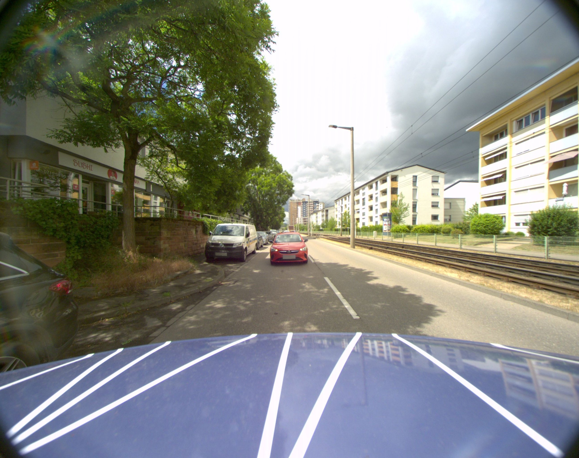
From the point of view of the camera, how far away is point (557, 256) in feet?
37.4

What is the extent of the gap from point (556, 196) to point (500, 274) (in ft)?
68.4

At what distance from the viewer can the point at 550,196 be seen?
19171 mm

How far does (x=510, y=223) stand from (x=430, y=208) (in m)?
20.9

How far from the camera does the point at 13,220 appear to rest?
3593 millimetres

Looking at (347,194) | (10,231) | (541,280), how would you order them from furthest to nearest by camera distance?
(347,194) > (541,280) > (10,231)

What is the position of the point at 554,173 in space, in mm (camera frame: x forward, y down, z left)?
(18673, -5294, -24207)

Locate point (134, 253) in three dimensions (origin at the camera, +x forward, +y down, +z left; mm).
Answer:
(6046, 643, 4647)

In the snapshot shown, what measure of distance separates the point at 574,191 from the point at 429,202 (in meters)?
24.8

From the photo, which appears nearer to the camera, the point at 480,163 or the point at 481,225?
the point at 481,225

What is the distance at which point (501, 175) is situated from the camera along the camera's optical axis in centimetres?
2357

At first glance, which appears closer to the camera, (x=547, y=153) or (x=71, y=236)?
(x=71, y=236)

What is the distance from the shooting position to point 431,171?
4273 centimetres

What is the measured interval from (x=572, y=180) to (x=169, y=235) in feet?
101

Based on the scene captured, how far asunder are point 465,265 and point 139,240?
14.1 m

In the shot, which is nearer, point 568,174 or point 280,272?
point 280,272

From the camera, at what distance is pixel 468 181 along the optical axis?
4376 cm

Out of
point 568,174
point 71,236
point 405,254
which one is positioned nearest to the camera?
point 71,236

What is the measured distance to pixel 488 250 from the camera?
1447 centimetres

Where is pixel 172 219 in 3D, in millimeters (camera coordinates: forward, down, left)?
(9794, -580, 5690)

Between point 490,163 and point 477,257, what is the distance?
22932mm

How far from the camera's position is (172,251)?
848 cm

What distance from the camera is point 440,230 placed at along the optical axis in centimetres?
2918
